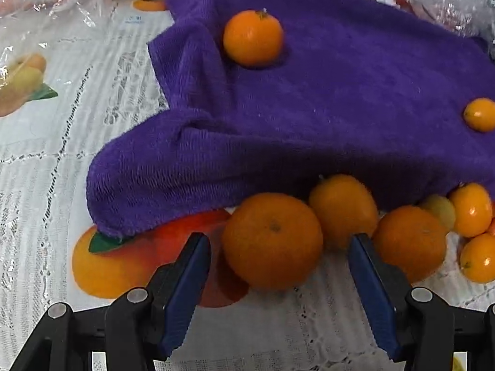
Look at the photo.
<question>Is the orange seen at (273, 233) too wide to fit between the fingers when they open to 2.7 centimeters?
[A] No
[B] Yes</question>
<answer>B</answer>
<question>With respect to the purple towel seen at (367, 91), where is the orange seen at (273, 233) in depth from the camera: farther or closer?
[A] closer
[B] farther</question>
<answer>A</answer>
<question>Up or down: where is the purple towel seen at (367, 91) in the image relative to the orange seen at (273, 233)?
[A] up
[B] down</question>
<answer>A</answer>
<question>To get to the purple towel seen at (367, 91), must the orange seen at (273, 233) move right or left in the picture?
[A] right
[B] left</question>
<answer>A</answer>
